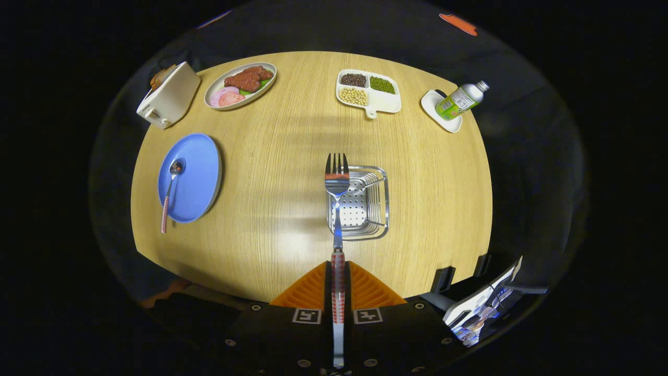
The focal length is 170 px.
Q1. what is distance of the plate near (201, 177) to the camera
(in millimetres) Write numbers in words.
A1. two hundred sixty-one millimetres

Q2. How far away from the viewer does the surface at (317, 158) sit (millimetres)? Write numbers in words.
A2. two hundred ninety-six millimetres

Q3. Compute the depth of the surface at (368, 148) in camera coordinates. (in millimetres) Write numbers in words.
A3. three hundred seven millimetres

Q4. How far does the surface at (228, 223) lie from the point of view of this shot (millimetres)? Write numbers in words.
A4. two hundred sixty-eight millimetres

